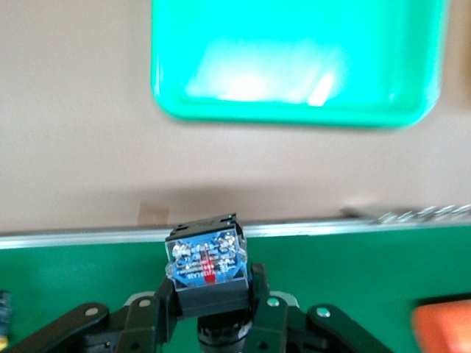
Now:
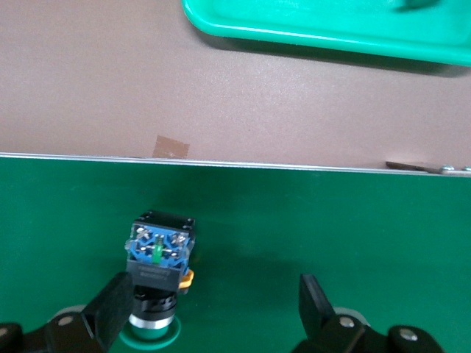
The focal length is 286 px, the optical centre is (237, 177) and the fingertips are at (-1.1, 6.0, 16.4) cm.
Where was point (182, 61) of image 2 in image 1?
[156, 137]
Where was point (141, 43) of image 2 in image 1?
[120, 124]
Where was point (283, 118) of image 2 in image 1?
[249, 179]
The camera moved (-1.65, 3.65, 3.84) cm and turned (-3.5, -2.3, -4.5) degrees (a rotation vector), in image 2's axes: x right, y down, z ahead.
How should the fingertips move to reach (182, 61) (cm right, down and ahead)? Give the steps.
In image 1: (156, 137)
Lens distortion: small
Without the rotation = (156, 137) rotated by (3.5, 2.3, 4.5) degrees = (171, 114)
Shift in y = 114 - 61 = 53 px
Pixels from centre = 114 - 177 = -63 px
Depth = (focal length × move down - pixels from centre × move ahead) / shift = (286 × 3.65 - (-63) × 3.84) / 53 = (1043.9 - (-241.92)) / 53 = 1285.82 / 53 = 24.3 cm
Right of the camera = (x - centre x) × depth / focal length = (182 - 237) × 24.3 / 286 = -4.7 cm
Down from the camera = (y - centre y) × depth / focal length = (61 - 177) × 24.3 / 286 = -9.9 cm
From the fingertips = (right, down, depth) - fingertips = (-4.7, -9.9, 24.3) - (-1.1, 6.0, 16.4) = (-3.6, -15.9, 7.9) cm
Would closing now pinch that exact spot? no
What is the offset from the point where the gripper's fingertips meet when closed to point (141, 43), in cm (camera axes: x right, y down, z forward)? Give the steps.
In image 1: (120, 124)
Lens distortion: small
Without the rotation = (120, 124) rotated by (3.5, 2.3, 4.5) degrees = (137, 98)
Shift in y = 98 - 43 = 55 px
Pixels from centre = 98 - 177 = -79 px
Depth = (focal length × move down - pixels from centre × move ahead) / shift = (286 × 3.65 - (-79) × 3.84) / 55 = (1043.9 - (-303.36)) / 55 = 1347.26 / 55 = 24.5 cm
Right of the camera ≈ -8.3 cm
Down from the camera ≈ -11.6 cm
From the fingertips = (right, down, depth) - fingertips = (-8.3, -11.6, 24.5) - (-1.1, 6.0, 16.4) = (-7.2, -17.6, 8.1) cm
Would closing now pinch that exact spot? no
